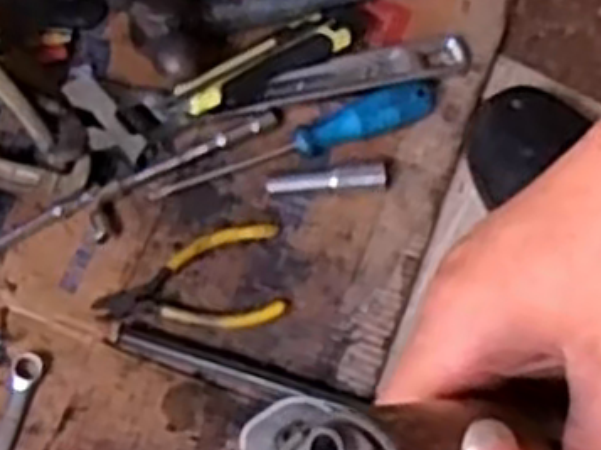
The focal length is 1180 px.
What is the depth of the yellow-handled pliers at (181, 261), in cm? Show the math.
Edge pixels: (110, 320), (282, 296)
Real size across the line of sight ≈ 11.0 cm
Apparent size = sqrt((282 - 110)^2 + (320 - 296)^2) = 174 px
Distance from the camera = focal length * real size / apparent size = 1180 * 11.0 / 174 = 74.6 cm
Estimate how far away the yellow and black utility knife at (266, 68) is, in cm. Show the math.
Edge pixels: (182, 111), (351, 23)
Real size across the line of sight ≈ 12.8 cm
Apparent size = sqrt((351 - 182)^2 + (111 - 23)^2) = 191 px
Distance from the camera = focal length * real size / apparent size = 1180 * 12.8 / 191 = 79.1 cm
